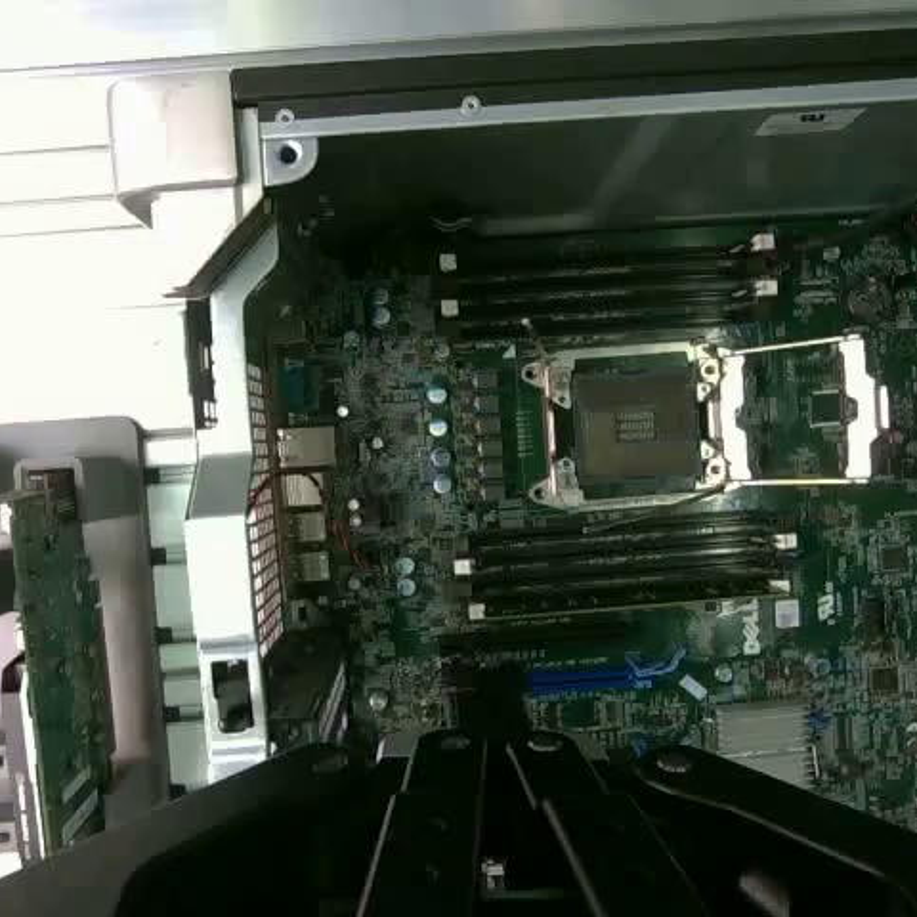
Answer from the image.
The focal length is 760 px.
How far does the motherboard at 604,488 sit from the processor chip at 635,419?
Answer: Around 3.5 cm, point to point.
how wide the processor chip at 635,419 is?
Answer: 5.7 cm
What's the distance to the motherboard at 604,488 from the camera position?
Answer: Close to 35.2 cm.
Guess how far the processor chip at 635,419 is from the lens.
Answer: I'd estimate 35.1 cm.
